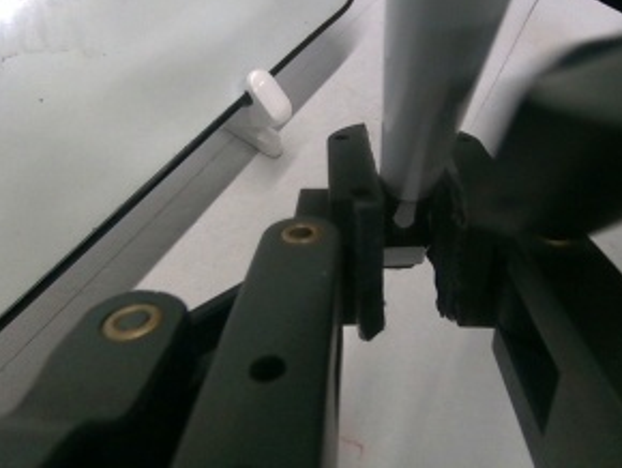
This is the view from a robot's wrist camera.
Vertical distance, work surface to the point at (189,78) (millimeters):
43
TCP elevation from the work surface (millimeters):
85
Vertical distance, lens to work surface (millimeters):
168
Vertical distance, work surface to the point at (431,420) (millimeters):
0
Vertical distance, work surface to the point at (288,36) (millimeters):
35
